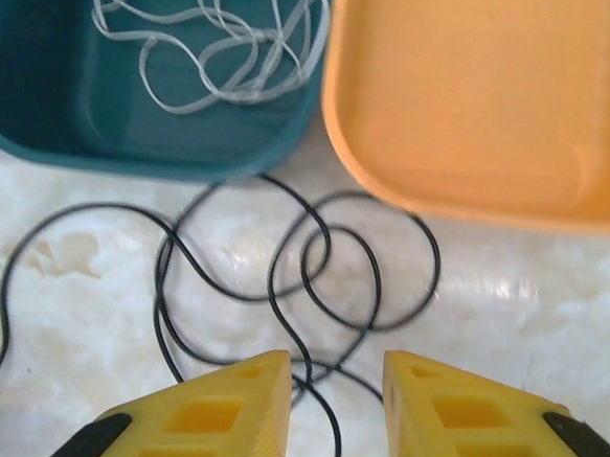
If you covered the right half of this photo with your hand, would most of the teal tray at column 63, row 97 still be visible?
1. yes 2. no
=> 1.
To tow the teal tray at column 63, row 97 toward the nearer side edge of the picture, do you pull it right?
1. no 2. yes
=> 1.
